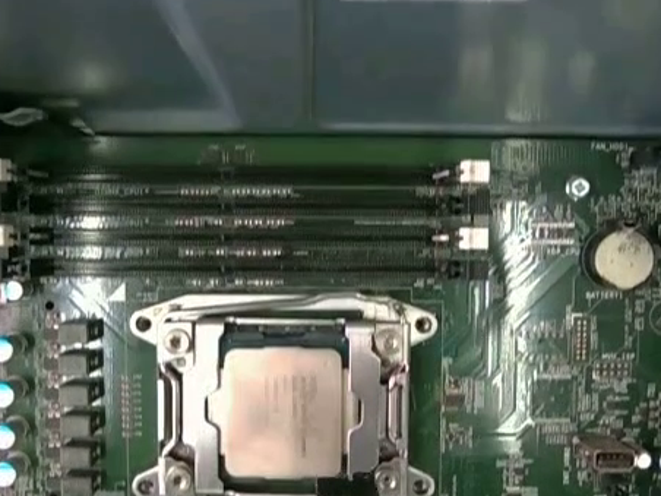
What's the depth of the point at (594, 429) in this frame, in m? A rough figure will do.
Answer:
around 0.20 meters
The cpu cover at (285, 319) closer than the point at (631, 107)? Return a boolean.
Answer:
false
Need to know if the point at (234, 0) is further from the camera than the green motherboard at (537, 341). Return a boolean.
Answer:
false
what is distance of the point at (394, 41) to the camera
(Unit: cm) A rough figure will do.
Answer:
around 11 centimeters
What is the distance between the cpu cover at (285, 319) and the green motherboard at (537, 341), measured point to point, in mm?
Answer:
around 86 millimeters
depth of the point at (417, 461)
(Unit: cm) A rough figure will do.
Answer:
around 20 centimeters
